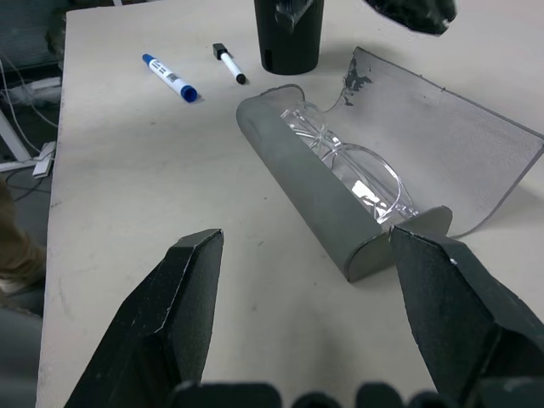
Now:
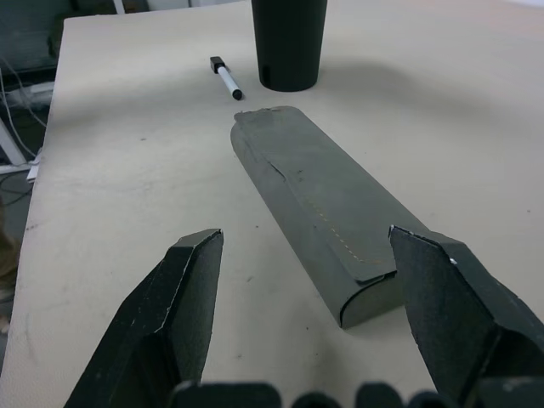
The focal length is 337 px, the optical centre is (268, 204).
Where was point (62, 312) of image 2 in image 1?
[91, 276]
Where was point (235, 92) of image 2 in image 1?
[238, 76]
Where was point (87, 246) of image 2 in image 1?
[108, 220]
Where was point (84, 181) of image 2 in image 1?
[100, 163]
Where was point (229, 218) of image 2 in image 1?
[239, 191]
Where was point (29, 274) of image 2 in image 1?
[57, 246]
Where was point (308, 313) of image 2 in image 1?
[315, 269]
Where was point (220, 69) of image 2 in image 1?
[223, 55]
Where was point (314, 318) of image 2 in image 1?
[322, 273]
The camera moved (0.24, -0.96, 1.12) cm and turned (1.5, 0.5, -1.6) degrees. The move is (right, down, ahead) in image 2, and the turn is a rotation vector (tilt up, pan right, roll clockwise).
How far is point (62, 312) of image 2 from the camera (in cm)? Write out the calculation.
In image 1: (91, 276)
Lens distortion: small
Corrected for the turn = (91, 276) rotated by (-1.5, -0.5, 1.6) degrees = (84, 281)
Disparity in y = 281 − 312 = -31 px
Pixels from centre = 281 − 204 = 77 px
Depth = (focal length × move down − pixels from centre × move ahead) / disparity = (337 × (-0.96) − 77 × 1.12) / (-31) = (-323.52 − 86.24) / (-31) = -409.76 / (-31) = 13.2 cm
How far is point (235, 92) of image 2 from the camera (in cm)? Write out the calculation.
In image 1: (238, 76)
Lens distortion: small
Corrected for the turn = (238, 76) rotated by (-1.5, -0.5, 1.6) degrees = (239, 85)
Disparity in y = 85 − 92 = -7 px, too small to triangulate
Estimated depth ≈ 26.0 cm
